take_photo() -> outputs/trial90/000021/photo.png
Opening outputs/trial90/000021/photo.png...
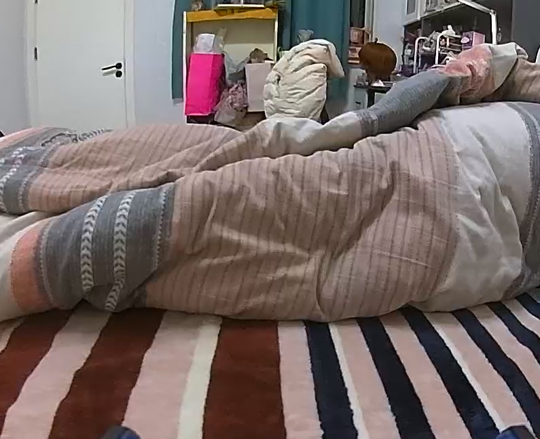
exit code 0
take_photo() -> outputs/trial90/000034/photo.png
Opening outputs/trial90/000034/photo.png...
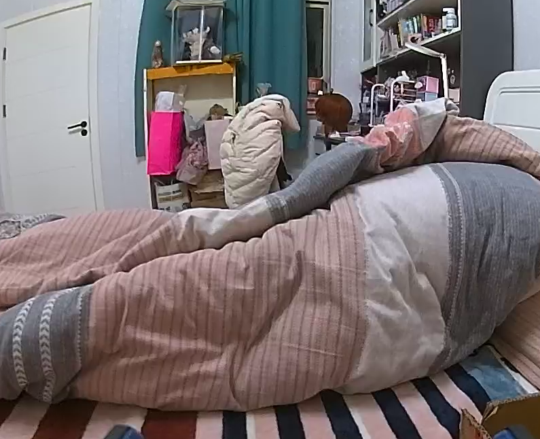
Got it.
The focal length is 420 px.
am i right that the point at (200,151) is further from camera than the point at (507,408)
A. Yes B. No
A
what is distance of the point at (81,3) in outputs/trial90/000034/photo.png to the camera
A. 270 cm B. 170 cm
A
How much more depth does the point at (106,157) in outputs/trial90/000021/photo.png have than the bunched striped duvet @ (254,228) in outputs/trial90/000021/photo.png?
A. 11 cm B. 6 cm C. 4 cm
A
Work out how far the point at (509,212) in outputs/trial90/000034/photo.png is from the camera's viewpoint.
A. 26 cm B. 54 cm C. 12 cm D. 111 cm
B
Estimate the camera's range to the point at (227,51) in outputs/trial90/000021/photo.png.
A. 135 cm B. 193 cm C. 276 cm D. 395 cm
C
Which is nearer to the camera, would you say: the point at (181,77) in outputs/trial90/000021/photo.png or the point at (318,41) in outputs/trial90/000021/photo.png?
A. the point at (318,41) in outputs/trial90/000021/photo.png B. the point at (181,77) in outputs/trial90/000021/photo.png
A
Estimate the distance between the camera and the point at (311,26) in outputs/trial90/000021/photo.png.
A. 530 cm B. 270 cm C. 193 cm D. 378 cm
B
